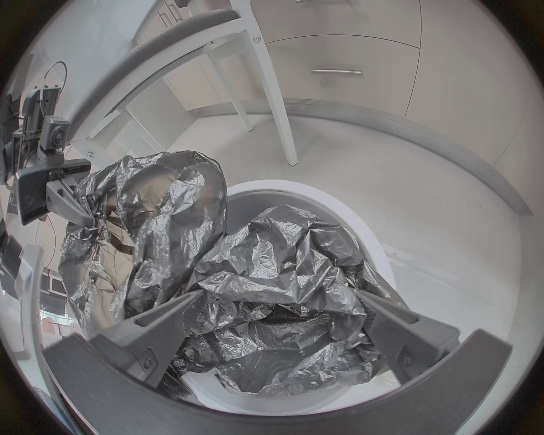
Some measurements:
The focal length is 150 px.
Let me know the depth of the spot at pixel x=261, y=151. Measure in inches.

20.7 in.

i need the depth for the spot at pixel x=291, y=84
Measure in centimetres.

40.8 cm.

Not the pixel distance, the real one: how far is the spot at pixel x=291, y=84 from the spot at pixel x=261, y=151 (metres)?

0.275 m.

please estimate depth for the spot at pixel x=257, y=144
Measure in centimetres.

55.3 cm.

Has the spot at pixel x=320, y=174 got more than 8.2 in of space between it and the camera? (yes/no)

Yes.

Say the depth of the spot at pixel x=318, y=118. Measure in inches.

20.9 in.

